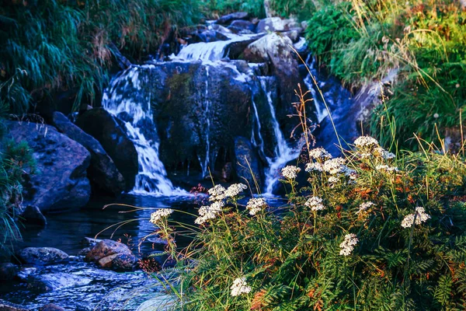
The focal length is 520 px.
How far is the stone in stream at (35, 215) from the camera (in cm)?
632.8
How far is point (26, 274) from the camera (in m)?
4.50
